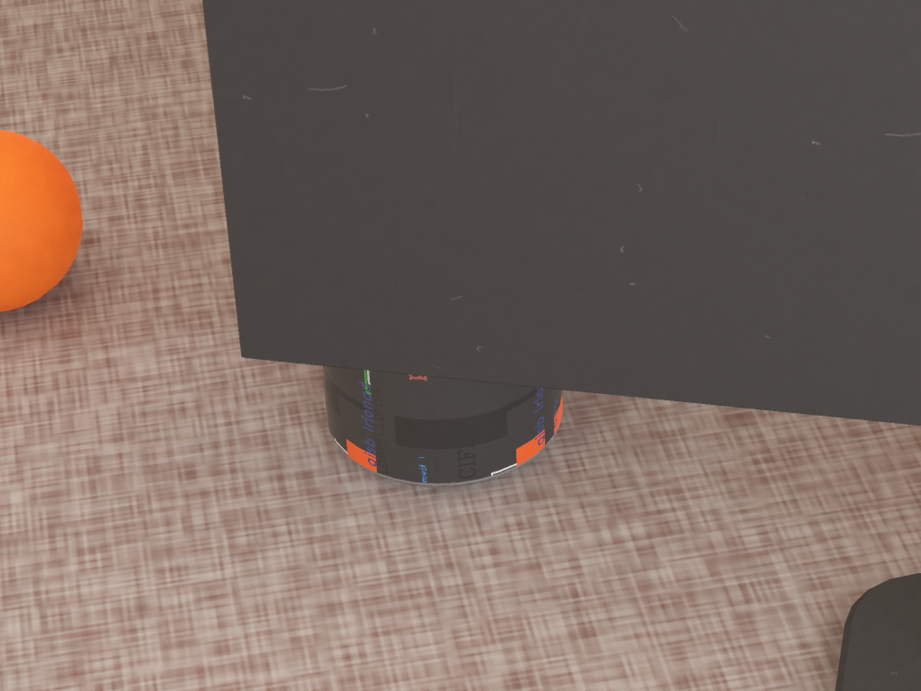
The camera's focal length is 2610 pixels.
1. In terms of distance to the camera, which is greater: the spot at [219, 590] or the spot at [867, 311]?
the spot at [219, 590]
2. Please tell me the depth of the spot at [577, 399] as seen from the camera.
roughly 830 millimeters
3. Quick sanity check: the spot at [754, 592] more than 1000 millimeters out from the camera?
no
4. How far apart, point to point, are the spot at [629, 90] and the spot at [867, 311]?
roughly 76 millimeters
